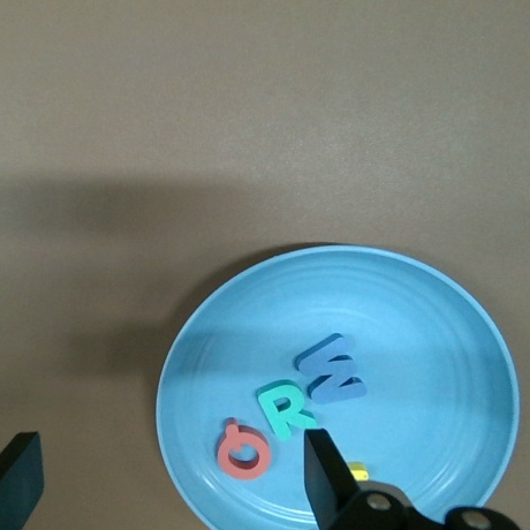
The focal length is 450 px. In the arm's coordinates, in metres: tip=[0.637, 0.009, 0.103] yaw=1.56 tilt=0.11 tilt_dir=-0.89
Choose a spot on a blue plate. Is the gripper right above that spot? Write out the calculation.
Blue plate: pixel (432, 430)
Where the gripper would land: (195, 350)
Error right in the image: about 0.140 m
Error up in the image: about -0.051 m
Image right, in the arm's axes = (cos(yaw), sin(yaw)) = (cos(1.56), sin(1.56)) = (0.011, 1.000)
Image up, in the arm's axes = (-sin(yaw), cos(yaw)) = (-1.000, 0.011)
Move = error right * image right + error up * image up = 0.140 * (0.011, 1.000) + (-0.051) * (-1.000, 0.011) = (0.053, 0.139) m
Goal = tip + move = (0.637, 0.009) + (0.053, 0.139) = (0.690, 0.148) m
Distance to move = sqrt(0.053^2 + 0.139^2) = 0.149 m
Lined up (within 0.02 m)? 0.149 >= 0.02, so no
